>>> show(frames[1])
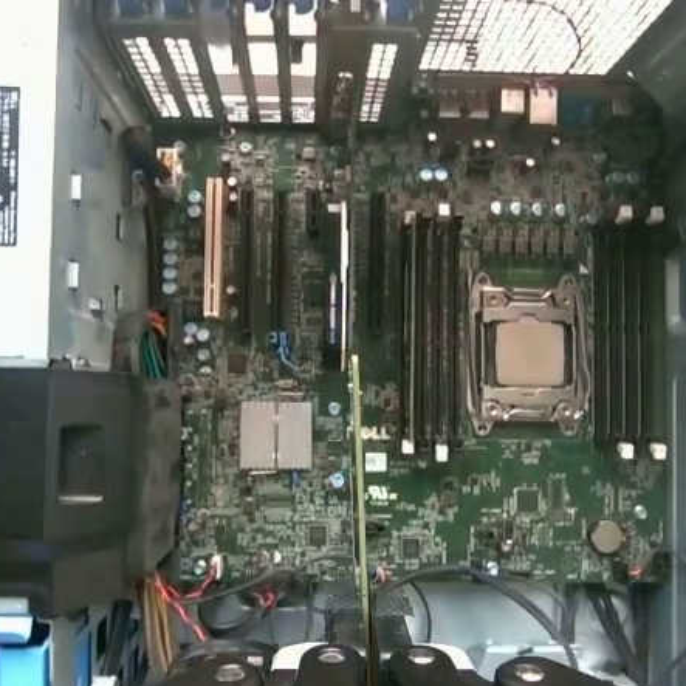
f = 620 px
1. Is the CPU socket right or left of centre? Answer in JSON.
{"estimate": "right"}
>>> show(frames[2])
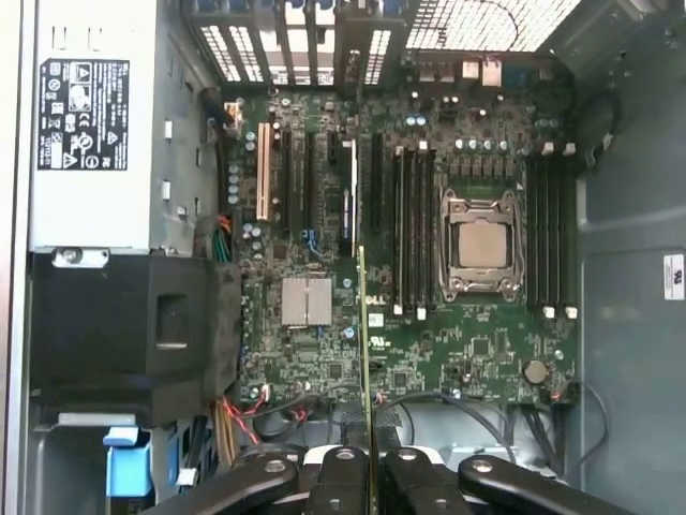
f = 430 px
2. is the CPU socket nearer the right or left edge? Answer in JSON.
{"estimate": "right"}
